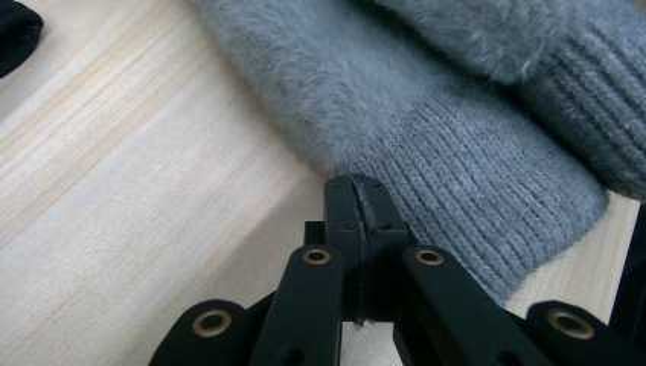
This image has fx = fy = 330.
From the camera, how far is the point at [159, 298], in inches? 4.2 inches.
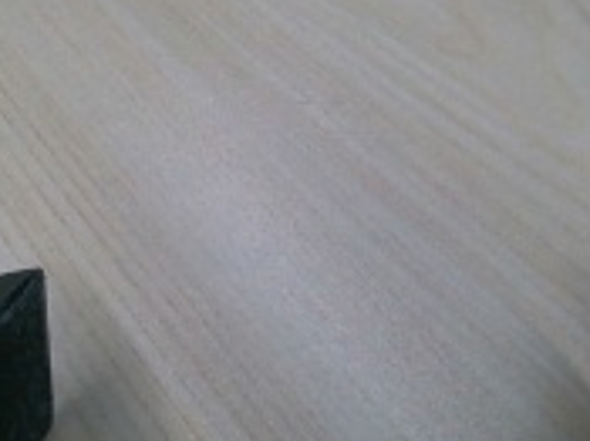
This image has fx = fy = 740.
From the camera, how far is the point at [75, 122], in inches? 5.1 inches.
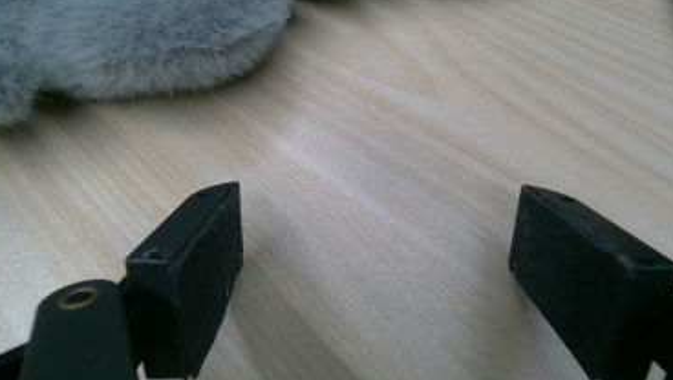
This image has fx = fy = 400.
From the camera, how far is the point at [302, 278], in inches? 4.1 inches.
